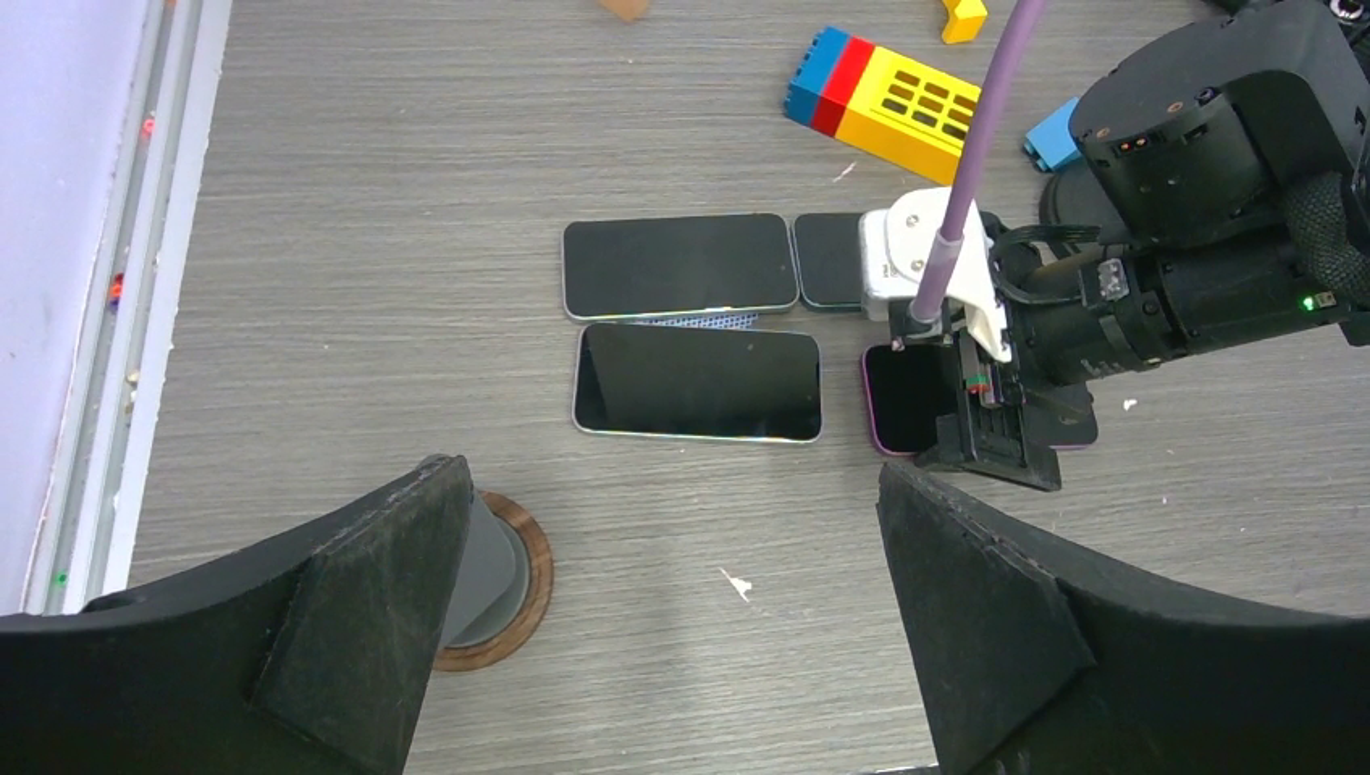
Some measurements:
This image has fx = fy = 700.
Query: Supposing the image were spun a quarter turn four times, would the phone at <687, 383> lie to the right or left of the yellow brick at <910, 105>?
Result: Left
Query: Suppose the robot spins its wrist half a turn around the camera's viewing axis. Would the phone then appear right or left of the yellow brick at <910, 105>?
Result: Right
